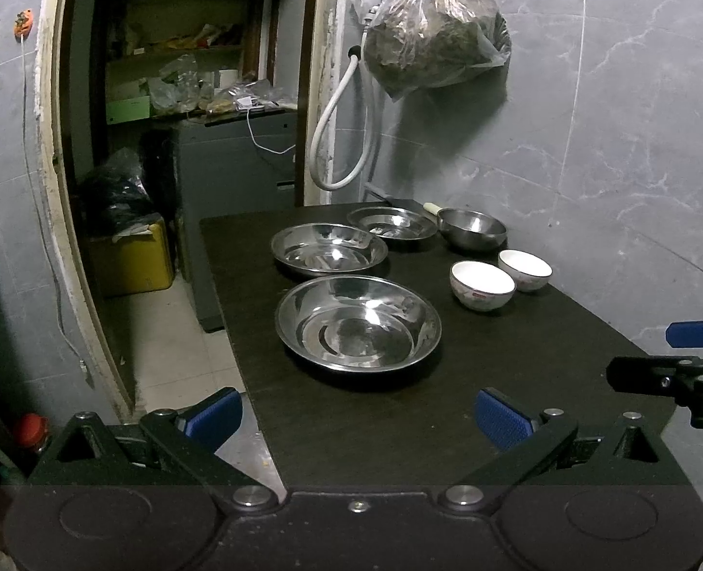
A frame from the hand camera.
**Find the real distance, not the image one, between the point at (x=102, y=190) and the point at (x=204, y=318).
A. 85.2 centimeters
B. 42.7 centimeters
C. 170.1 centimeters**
A.

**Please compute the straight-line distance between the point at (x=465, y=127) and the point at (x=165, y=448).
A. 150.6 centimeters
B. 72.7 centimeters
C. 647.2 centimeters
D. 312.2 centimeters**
B.

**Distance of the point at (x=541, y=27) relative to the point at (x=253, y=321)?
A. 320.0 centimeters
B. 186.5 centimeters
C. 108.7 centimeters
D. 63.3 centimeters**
D.

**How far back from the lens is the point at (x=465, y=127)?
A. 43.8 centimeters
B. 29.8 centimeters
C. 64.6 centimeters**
C.

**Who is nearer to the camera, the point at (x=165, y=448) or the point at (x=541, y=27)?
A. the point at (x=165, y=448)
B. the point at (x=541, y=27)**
A.

